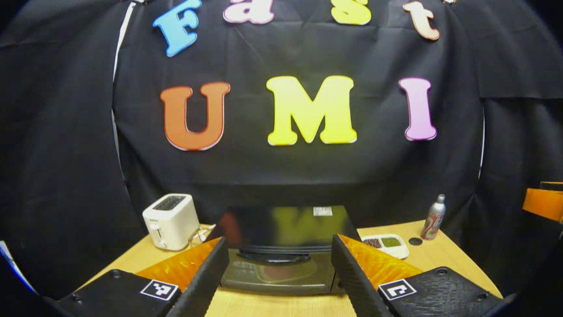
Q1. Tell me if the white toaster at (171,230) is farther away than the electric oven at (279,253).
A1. yes

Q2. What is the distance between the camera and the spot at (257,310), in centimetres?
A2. 34.2 cm

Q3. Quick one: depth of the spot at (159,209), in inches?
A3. 21.2 in

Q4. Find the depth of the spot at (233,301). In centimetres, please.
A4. 36.8 cm

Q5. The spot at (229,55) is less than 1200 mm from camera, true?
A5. yes

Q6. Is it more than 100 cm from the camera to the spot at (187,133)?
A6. no

